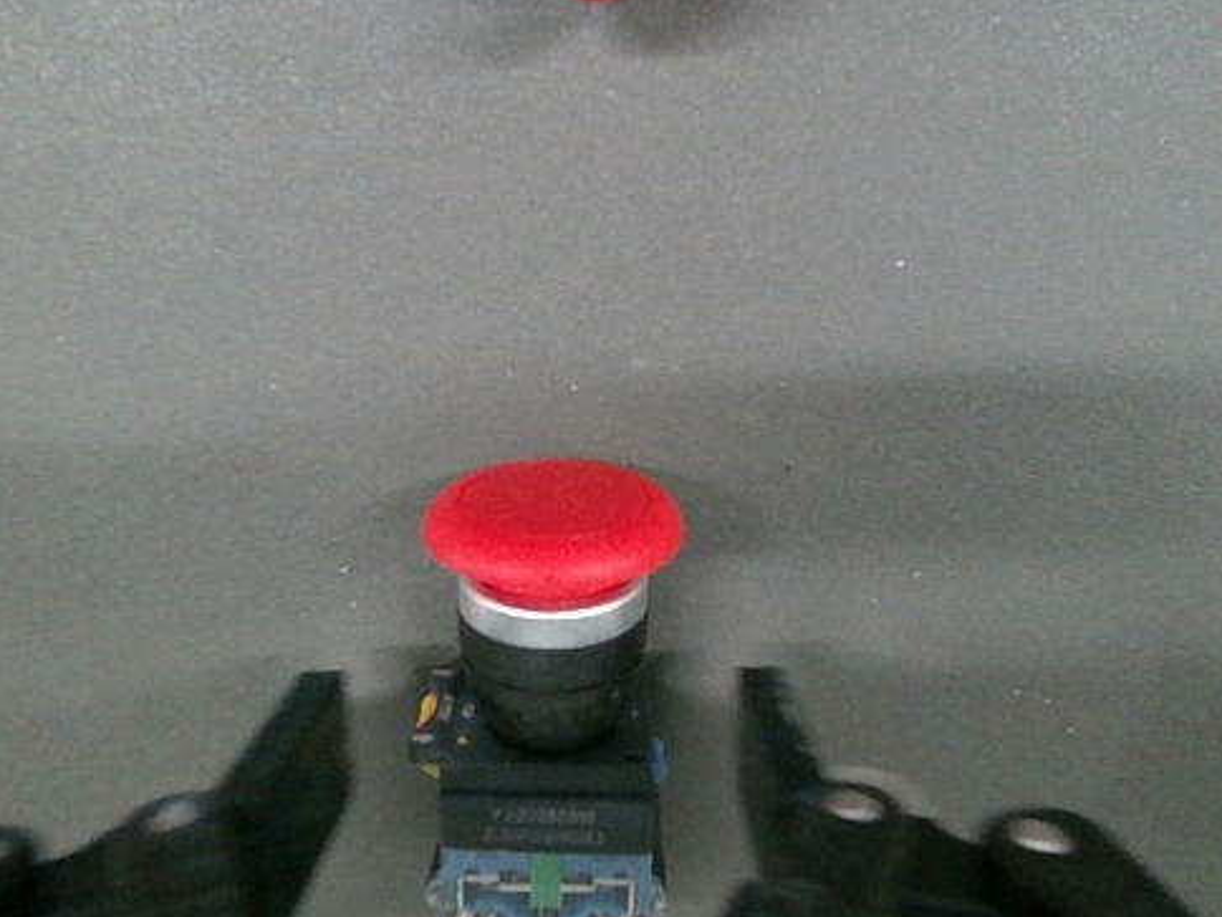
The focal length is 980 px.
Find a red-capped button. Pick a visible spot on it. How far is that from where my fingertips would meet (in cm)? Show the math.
Where the fingertips would meet: at (544, 757), depth: about 16.4 cm
Red-capped button: at (544, 534), depth: about 14.0 cm
Forward = object depth - fingertip depth = 14.0 - 16.4 = -2.4 cm
Right of the fingertips: about 0.1 cm
Down from the fingertips: about -4.1 cm
Straight-line distance = sqrt(forward^2 + right^2 + down^2) = sqrt((-2.4)^2 + 0.1^2 + (-4.1)^2) = 4.8 cm
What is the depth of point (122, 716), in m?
0.180
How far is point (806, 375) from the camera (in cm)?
16.6
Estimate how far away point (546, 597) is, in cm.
13.9
